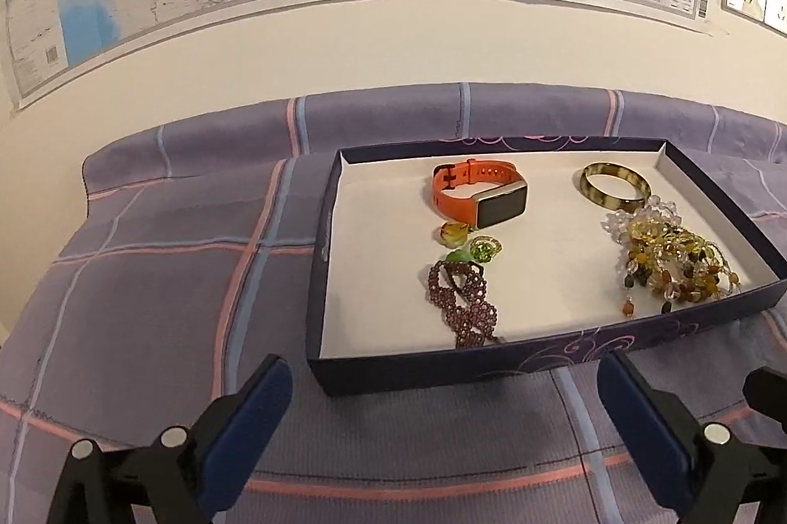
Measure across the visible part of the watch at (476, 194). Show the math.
Physical size ≈ 6.2 cm
Edge pixels: (432, 194), (526, 194)
Size in pixels = 526 - 432 = 94 px
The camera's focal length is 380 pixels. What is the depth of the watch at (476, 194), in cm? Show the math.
Distance from the camera = focal length · physical size / size in pixels = 380 · 6.2 / 94 = 25.1 cm
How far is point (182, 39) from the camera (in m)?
0.280
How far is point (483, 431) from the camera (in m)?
0.150
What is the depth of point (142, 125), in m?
0.325
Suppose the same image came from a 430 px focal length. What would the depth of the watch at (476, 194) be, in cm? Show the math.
Distance from the camera = focal length · physical size / size in pixels = 430 · 6.2 / 94 = 28.4 cm
